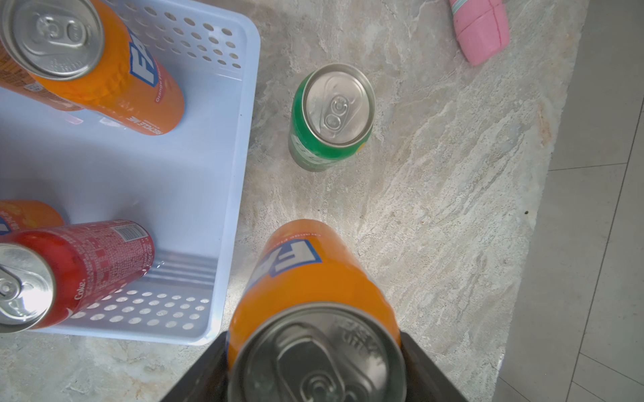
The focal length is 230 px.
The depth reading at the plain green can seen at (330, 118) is 0.16 m.
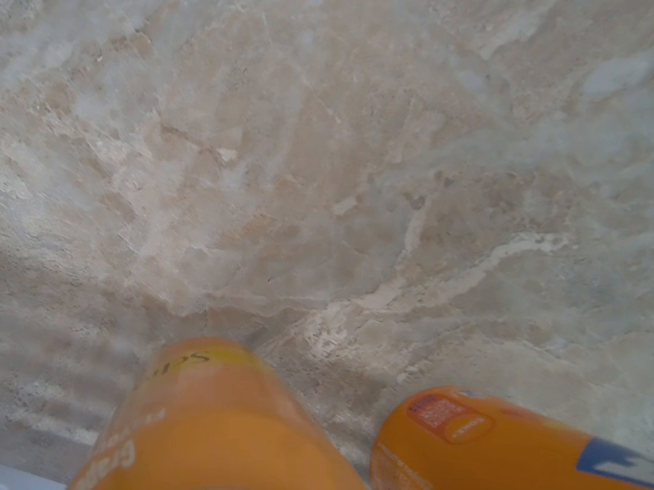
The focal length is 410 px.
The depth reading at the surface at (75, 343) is 0.15 m.
